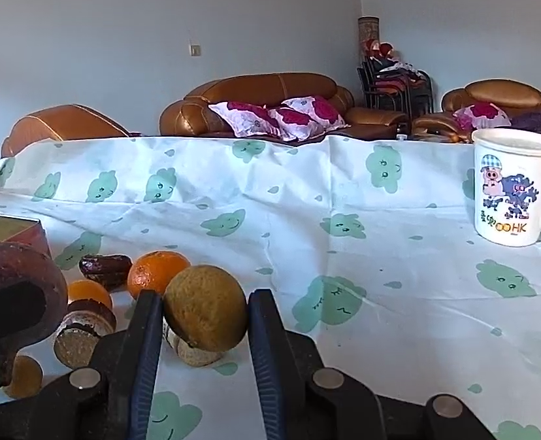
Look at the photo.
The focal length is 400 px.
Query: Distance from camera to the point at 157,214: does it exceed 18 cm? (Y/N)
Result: Y
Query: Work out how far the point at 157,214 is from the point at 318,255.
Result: 21.0 cm
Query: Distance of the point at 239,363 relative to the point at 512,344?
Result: 17.1 cm
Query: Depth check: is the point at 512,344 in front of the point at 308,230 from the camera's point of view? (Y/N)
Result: Y
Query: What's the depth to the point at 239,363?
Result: 21.8 cm
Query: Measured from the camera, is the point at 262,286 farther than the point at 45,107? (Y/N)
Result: N
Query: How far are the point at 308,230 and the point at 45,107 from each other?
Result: 249.4 cm
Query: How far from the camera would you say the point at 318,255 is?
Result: 32.2 cm
